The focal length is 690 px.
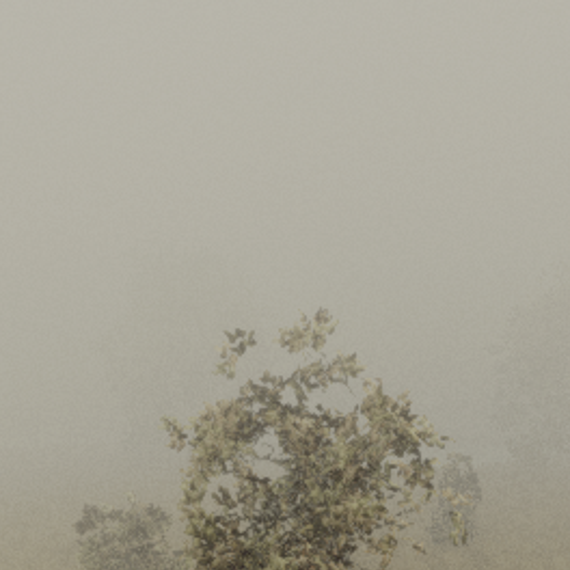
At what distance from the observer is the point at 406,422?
9.92 metres

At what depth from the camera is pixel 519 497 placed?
34722 millimetres

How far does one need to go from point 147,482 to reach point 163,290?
2026 cm

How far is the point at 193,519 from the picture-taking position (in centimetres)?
896

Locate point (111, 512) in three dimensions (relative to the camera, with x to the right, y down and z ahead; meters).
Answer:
(-4.44, 6.03, 17.75)

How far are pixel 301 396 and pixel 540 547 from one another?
18.9 m

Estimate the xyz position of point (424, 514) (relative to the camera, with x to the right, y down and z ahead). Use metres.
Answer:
(6.43, 10.73, 30.51)

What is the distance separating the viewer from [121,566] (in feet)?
59.9
